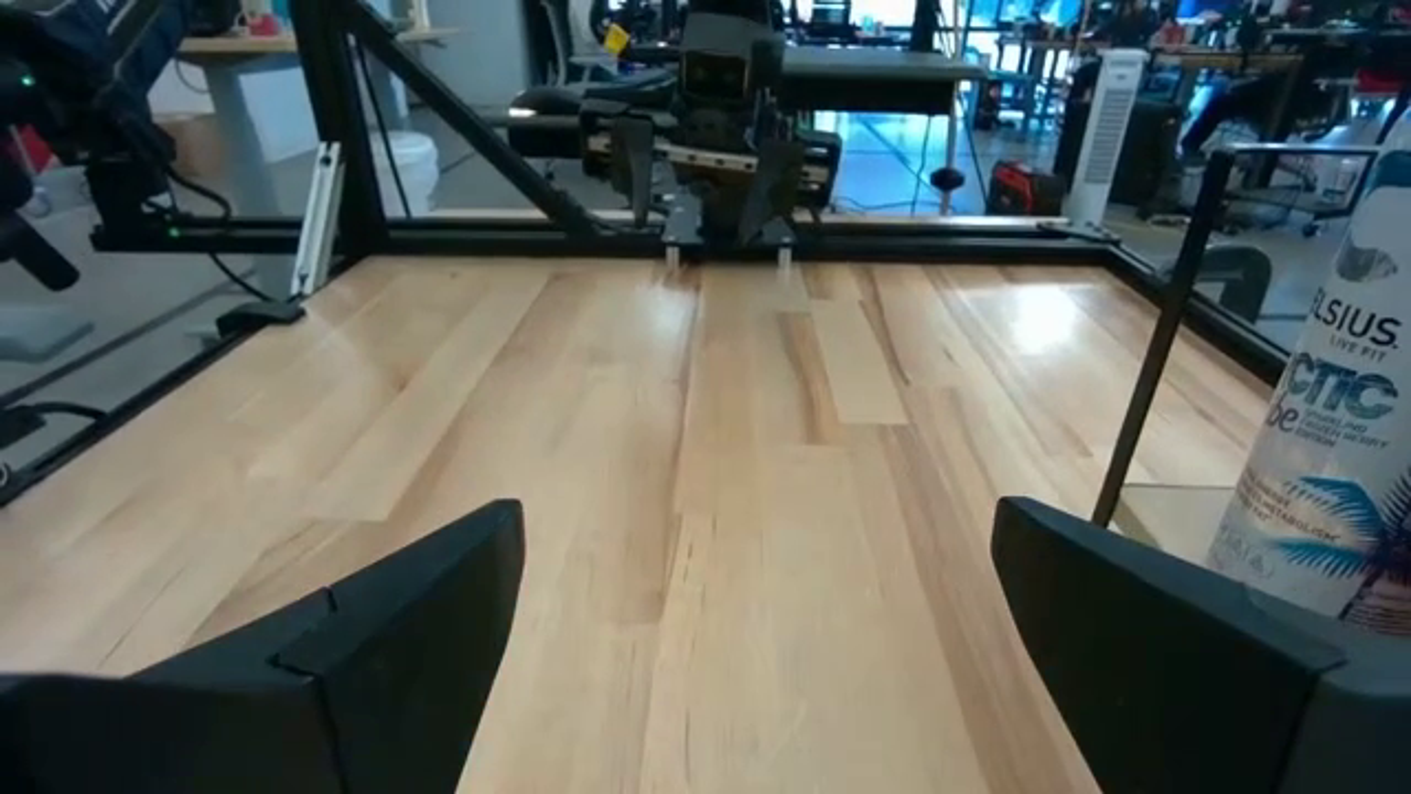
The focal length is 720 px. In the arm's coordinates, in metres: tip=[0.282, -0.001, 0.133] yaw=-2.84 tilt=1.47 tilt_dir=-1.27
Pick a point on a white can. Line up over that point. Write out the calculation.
White can: at (1310, 543)
Going straight down, the gripper lands: below the picture
Error right in the picture ≈ 0.171 m
Error up in the picture ≈ 0.080 m
Picture right, in the arm's axes = (cos(yaw), sin(yaw)) = (cos(-2.84), sin(-2.84)) = (-0.955, -0.297)
Picture up, in the arm's axes = (-sin(yaw), cos(yaw)) = (0.297, -0.955)
Move = error right × picture right + error up × picture up = 0.171 × (-0.955, -0.297) + 0.080 × (0.297, -0.955) = (-0.140, -0.127) m
Goal = tip + move = (0.282, -0.001) + (-0.140, -0.127) = (0.142, -0.128) m
Distance to move = √((-0.140)² + (-0.127)²) = 0.189 m
Lined up before moving (within 0.02 m)? 0.189 ≥ 0.02, so no
